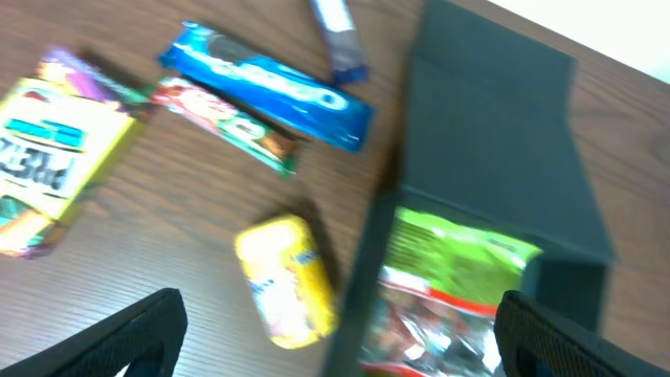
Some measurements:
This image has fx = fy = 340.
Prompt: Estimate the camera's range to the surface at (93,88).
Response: It's roughly 26.8 cm from the lens.

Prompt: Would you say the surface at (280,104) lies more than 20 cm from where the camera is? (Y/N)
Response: Y.

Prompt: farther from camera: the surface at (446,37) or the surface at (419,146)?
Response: The more distant is the surface at (446,37).

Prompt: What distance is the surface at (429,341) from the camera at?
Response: Looks like 29.6 cm.

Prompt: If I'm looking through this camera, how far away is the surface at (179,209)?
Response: It's roughly 29.3 cm from the lens.

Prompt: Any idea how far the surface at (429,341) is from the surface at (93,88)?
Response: Roughly 34.9 cm in a straight line.

